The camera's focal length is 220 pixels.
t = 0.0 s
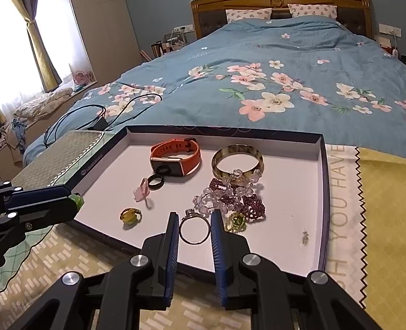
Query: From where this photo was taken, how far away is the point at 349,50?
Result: Around 96.4 centimeters.
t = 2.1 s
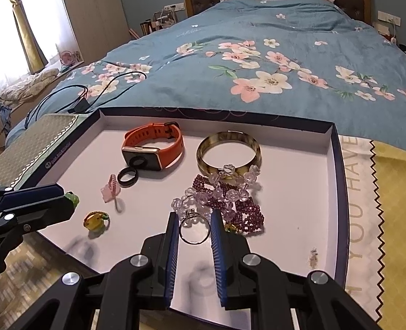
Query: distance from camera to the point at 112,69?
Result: Around 88.4 centimeters.
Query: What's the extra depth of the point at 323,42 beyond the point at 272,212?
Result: Around 61.8 centimeters.
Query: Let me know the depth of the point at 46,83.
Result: Around 165.7 centimeters.
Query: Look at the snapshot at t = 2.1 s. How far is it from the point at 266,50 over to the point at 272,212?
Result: Around 64.0 centimeters.
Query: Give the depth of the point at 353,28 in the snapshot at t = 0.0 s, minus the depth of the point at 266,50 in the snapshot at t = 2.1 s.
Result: 69.3 centimeters.
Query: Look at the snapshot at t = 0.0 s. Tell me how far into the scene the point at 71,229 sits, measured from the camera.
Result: Around 23.1 centimeters.
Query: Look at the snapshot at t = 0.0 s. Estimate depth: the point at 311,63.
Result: Around 82.6 centimeters.
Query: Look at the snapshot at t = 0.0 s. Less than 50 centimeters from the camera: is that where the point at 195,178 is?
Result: Yes.
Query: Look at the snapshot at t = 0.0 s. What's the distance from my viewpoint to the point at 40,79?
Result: Around 187.5 centimeters.
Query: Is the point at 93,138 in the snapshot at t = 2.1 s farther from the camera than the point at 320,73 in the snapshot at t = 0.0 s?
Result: No.
